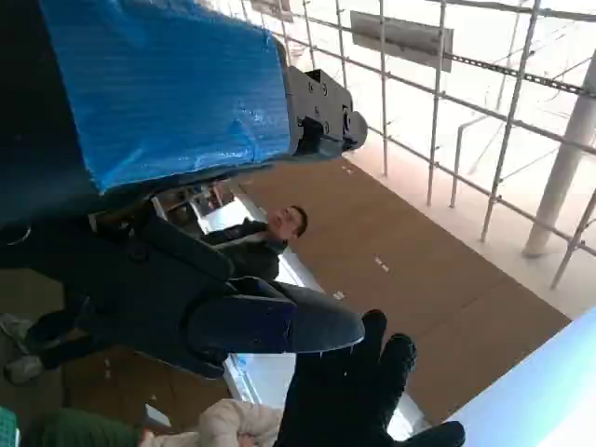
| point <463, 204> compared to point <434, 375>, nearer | point <434, 375> |
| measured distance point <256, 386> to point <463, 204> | 2.20 m |
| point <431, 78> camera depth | 3.05 m |
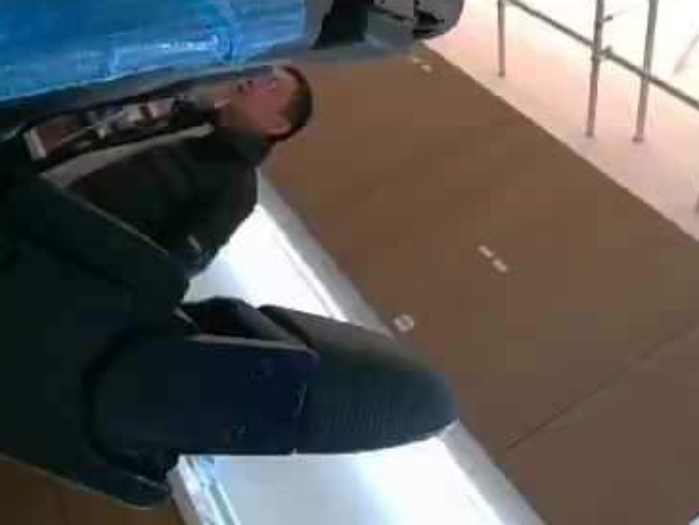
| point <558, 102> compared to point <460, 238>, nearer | point <460, 238> |
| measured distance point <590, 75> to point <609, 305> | 1.60 m |
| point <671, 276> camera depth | 2.04 m |
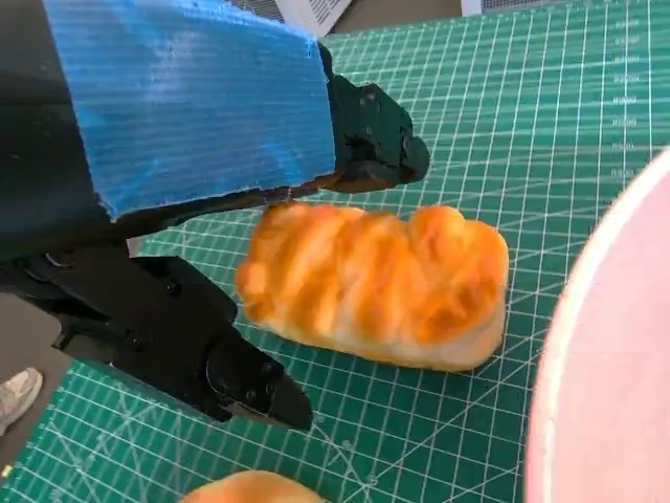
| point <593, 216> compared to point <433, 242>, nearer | point <433, 242> |
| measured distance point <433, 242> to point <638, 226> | 0.07 m |
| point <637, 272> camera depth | 0.08 m |
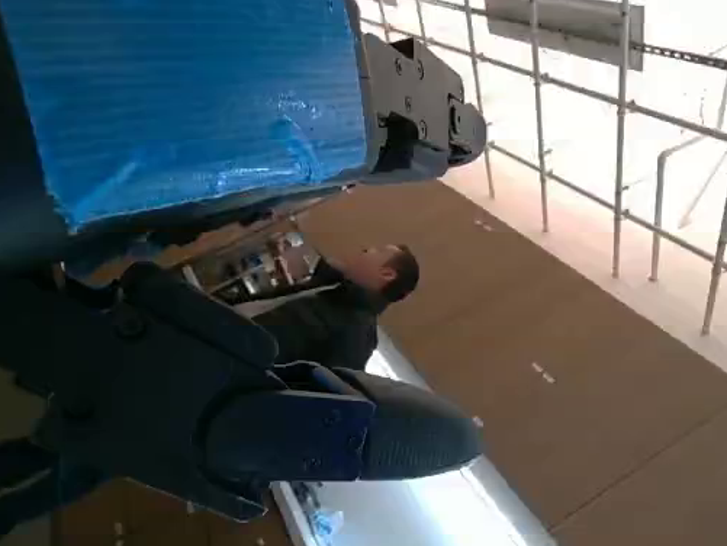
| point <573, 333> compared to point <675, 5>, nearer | point <573, 333> |
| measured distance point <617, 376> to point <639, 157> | 1.60 m |
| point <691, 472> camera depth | 1.67 m |
